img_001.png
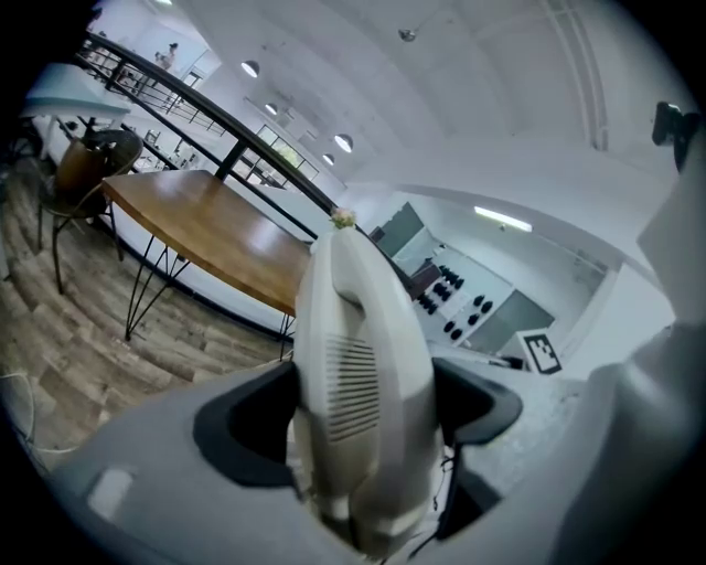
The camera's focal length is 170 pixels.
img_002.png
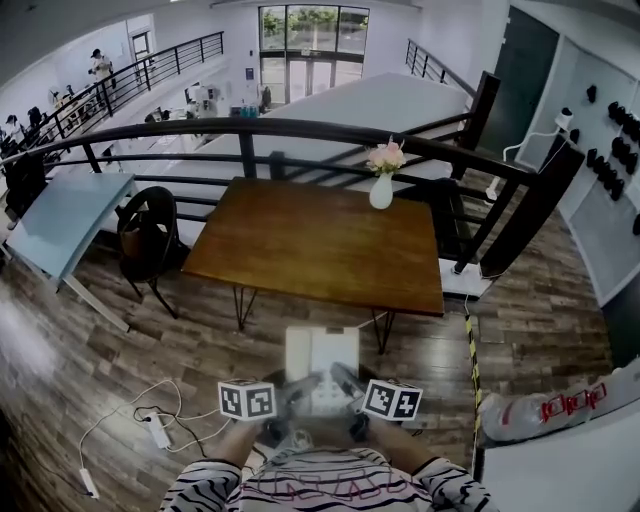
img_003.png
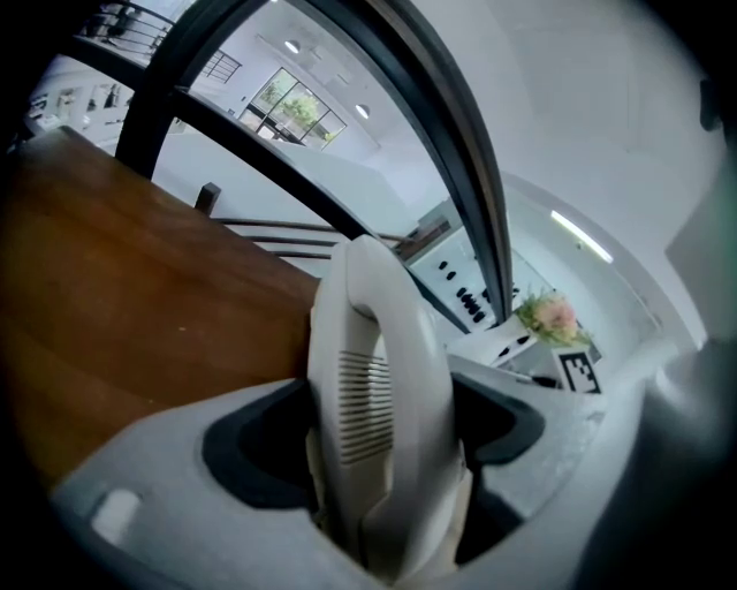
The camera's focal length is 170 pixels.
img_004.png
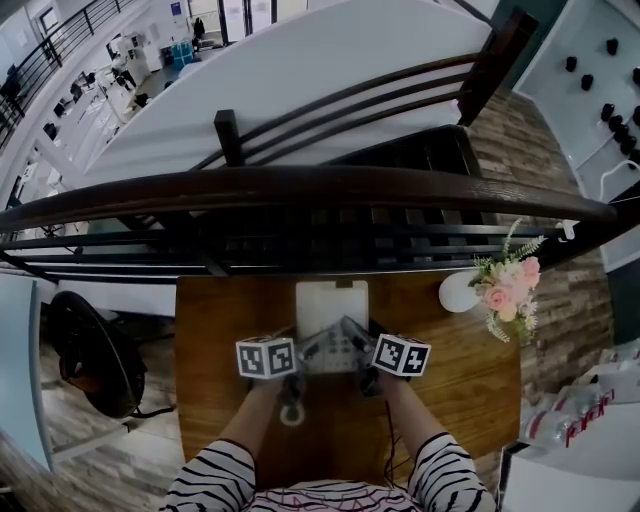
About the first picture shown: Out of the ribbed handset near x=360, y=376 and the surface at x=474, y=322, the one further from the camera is the surface at x=474, y=322.
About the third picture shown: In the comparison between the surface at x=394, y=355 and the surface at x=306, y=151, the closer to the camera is the surface at x=394, y=355.
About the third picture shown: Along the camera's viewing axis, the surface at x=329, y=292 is 0.10 meters out.
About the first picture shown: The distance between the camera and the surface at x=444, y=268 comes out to 4.23 meters.
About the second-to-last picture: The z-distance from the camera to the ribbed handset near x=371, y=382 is 0.09 meters.
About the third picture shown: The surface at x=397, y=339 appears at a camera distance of 0.08 meters.
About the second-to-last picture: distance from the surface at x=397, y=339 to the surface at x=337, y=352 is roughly 0.03 meters
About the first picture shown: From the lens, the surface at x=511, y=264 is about 3.03 meters away.
